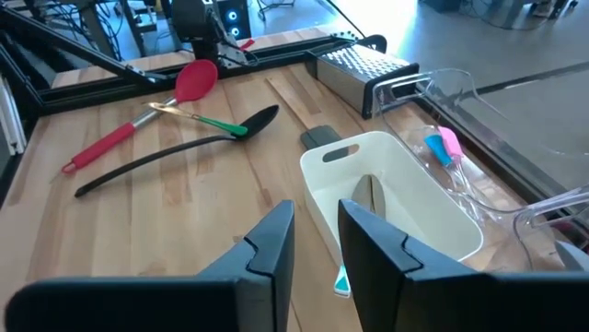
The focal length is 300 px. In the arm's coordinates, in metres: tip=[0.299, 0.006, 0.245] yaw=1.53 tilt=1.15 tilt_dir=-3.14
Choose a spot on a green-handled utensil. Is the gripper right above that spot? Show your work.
Green-handled utensil: at (236, 129)
Spot straight below the gripper: below the picture
Offset right in the picture ≈ -0.133 m
Offset up in the picture ≈ 0.351 m
Picture right, in the arm's axes = (cos(yaw), sin(yaw)) = (cos(1.53), sin(1.53)) = (0.041, 0.999)
Picture up, in the arm's axes = (-sin(yaw), cos(yaw)) = (-0.999, 0.041)
Move = offset right · picture right + offset up · picture up = -0.133 · (0.041, 0.999) + 0.351 · (-0.999, 0.041) = (-0.356, -0.118) m
New position = tip + move = (0.299, 0.006) + (-0.356, -0.118) = (-0.057, -0.112) m
Length of the move = √((-0.356)² + (-0.118)²) = 0.375 m
Lined up (within 0.02 m)? 0.375 ≥ 0.02, so no
